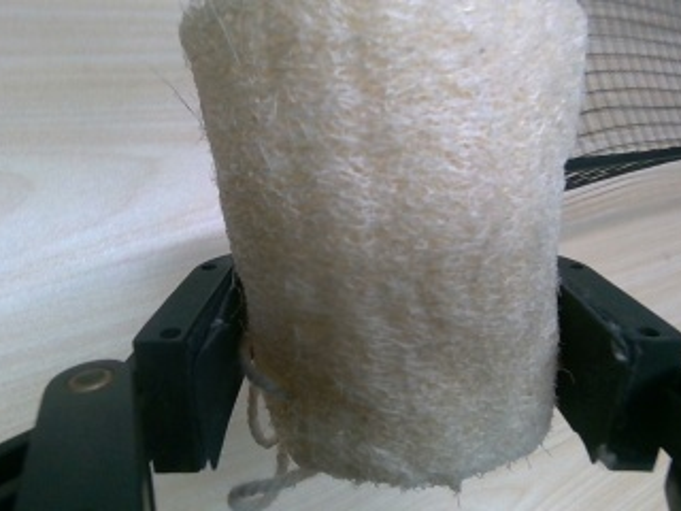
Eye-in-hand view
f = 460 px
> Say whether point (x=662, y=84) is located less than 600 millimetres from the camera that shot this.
Yes.
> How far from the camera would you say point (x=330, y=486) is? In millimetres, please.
186
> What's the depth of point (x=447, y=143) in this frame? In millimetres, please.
49
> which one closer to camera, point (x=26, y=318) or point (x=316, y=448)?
point (x=316, y=448)
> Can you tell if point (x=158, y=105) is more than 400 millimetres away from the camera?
No.
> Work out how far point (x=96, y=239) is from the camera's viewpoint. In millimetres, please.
167
